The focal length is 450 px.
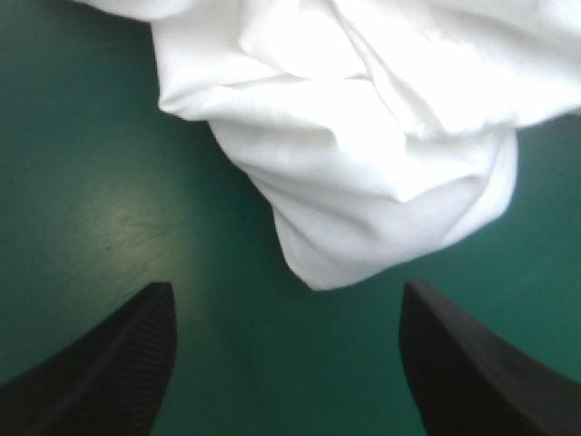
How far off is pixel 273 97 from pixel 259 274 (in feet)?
0.24

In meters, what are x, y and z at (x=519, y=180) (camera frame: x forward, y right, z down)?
(0.162, 0.083, -0.005)

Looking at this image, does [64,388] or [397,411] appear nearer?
[64,388]

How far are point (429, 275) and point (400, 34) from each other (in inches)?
3.55

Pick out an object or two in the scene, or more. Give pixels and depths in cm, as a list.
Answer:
- T-shirt (363, 182): 11.9 cm

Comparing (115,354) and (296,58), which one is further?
(296,58)

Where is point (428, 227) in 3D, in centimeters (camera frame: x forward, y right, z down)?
(13.0, 4.1, 0.9)

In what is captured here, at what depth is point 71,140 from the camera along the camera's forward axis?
15.6 centimetres

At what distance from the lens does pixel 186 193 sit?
0.526ft

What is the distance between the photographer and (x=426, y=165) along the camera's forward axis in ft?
0.41

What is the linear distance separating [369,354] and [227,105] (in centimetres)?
11.1

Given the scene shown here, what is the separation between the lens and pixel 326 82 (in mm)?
122

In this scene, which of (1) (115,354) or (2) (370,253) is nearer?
(1) (115,354)

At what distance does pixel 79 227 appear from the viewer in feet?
0.53

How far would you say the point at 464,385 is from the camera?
83 mm

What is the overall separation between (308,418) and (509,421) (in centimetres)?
12.9

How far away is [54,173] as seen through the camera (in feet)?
0.52

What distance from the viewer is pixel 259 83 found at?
4.93 inches
